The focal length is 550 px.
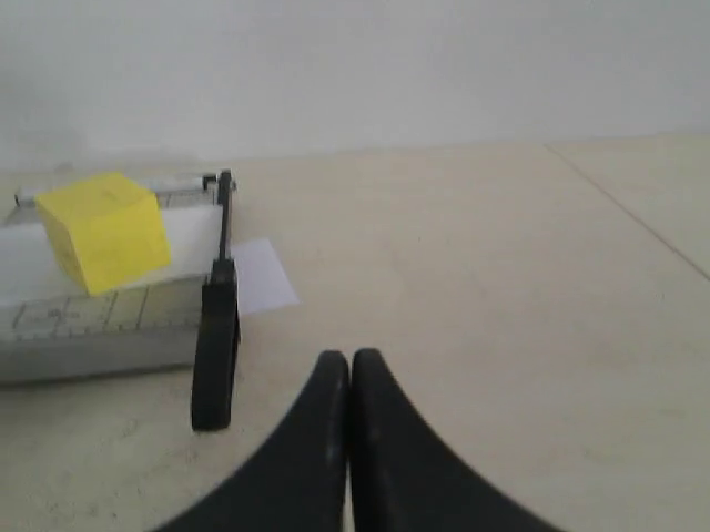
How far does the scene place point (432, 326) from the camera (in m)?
0.41

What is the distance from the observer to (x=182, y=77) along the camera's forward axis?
0.61m

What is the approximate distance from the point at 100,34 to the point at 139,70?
49mm

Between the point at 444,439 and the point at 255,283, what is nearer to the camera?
the point at 444,439

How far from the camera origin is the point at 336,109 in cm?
65.8

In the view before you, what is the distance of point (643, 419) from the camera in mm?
336

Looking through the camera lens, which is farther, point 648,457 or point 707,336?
point 707,336

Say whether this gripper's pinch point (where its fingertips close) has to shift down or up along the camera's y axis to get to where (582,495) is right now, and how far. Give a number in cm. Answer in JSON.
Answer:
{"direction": "down", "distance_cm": 10.3}

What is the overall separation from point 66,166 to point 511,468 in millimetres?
594

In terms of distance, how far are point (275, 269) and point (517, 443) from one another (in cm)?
24.3

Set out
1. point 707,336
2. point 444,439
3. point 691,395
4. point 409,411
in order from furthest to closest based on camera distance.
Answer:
point 707,336 → point 691,395 → point 444,439 → point 409,411

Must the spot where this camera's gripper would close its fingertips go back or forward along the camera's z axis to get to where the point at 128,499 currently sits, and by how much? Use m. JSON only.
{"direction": "forward", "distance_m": 0.174}

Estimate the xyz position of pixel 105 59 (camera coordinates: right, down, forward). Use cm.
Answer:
(-26.4, -19.7, 59.0)

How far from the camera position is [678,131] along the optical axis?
2.429 ft

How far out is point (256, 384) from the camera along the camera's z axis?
0.36 meters

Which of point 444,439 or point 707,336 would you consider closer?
point 444,439

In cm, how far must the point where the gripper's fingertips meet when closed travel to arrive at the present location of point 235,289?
23.5

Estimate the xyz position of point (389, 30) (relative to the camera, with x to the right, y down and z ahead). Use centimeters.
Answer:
(4.1, -23.8, 61.3)

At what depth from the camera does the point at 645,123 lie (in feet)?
2.39

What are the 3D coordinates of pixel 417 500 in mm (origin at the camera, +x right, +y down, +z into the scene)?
(8, 31, 65)

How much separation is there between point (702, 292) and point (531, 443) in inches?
8.95

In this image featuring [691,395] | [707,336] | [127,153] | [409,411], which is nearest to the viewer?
[409,411]

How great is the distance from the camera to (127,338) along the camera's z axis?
1.147 feet

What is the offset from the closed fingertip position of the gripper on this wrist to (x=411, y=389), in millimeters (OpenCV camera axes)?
(38, 63, 237)

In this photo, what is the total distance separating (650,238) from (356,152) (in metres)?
0.35

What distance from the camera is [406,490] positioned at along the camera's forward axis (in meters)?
0.07

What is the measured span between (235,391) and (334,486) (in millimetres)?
304
